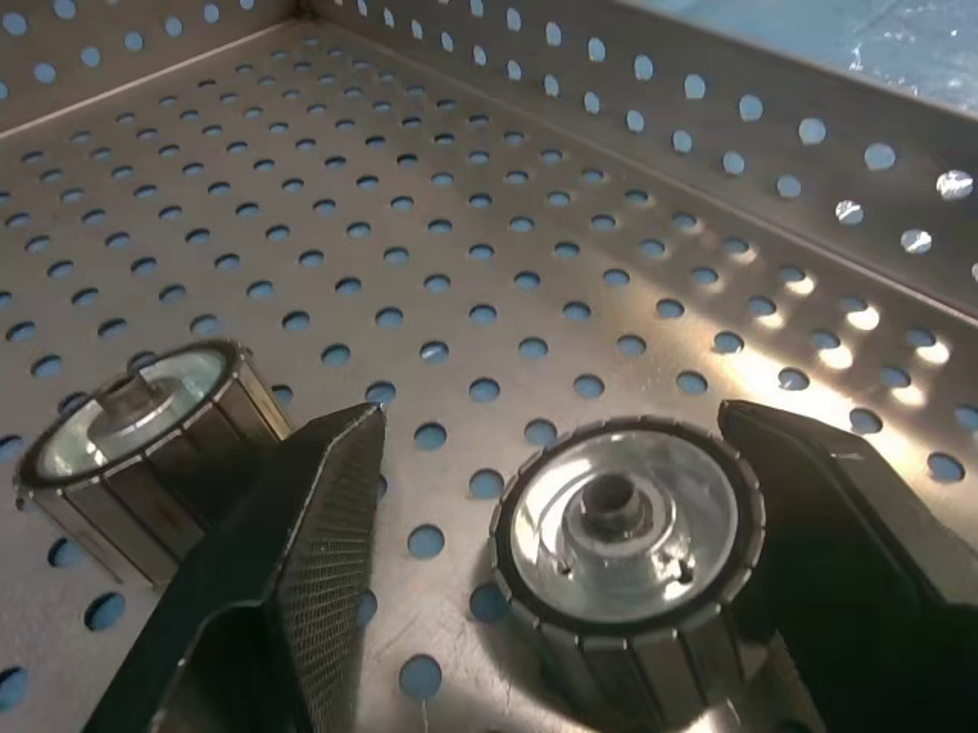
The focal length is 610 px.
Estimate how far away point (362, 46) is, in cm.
22.2
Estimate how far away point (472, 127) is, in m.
0.191
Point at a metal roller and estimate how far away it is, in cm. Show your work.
Position in the image: (150, 461)
Edge pixels: (75, 541), (243, 349)
Span in pixels = sqrt((243 - 75)^2 + (541 - 349)^2) = 255 px
Actual span ≈ 4.0 cm
Distance from the camera = focal length * actual span / span in pixels = 610 * 4.0 / 255 = 9.6 cm
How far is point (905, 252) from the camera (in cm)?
13.3
